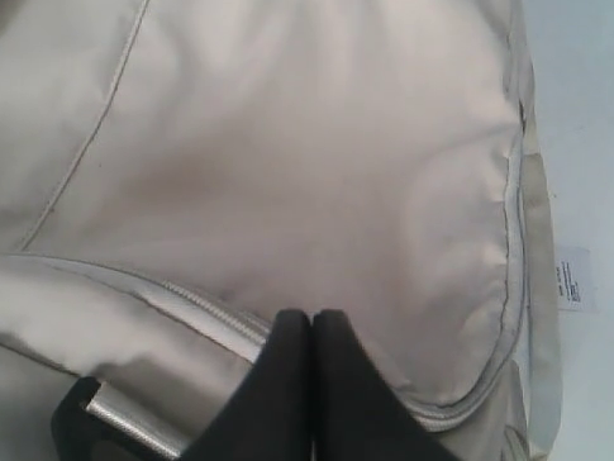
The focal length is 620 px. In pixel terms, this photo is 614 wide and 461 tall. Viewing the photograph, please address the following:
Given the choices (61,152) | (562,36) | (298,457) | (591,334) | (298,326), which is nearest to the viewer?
(298,457)

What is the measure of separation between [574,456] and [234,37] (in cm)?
33.6

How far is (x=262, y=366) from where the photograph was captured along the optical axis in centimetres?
9.4

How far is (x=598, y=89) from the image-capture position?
584 mm

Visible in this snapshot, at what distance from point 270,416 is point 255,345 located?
0.380 ft

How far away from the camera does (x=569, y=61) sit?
0.588 metres

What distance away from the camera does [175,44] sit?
0.338 metres

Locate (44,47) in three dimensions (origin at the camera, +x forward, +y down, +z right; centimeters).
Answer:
(31.2, -9.3, -13.3)

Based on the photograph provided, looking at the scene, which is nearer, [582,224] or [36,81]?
[36,81]

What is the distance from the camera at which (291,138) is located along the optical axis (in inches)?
13.77

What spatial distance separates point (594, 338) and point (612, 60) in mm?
302

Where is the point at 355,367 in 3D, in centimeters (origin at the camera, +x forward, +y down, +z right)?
(9.4, 2.0, 0.7)

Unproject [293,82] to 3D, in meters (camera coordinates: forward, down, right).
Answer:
(0.356, -0.085, -0.008)

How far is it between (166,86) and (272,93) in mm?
60

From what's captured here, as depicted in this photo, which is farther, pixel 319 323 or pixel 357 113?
pixel 357 113

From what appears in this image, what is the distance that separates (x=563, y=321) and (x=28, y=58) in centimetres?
38.5

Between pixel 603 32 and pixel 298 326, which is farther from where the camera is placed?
pixel 603 32

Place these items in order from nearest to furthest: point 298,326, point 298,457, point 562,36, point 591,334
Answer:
point 298,457
point 298,326
point 591,334
point 562,36

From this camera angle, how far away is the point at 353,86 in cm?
36.3

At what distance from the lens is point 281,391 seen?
0.287ft

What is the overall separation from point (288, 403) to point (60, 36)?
290mm

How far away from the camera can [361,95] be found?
362 mm

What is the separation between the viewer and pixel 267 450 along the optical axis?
0.242 feet
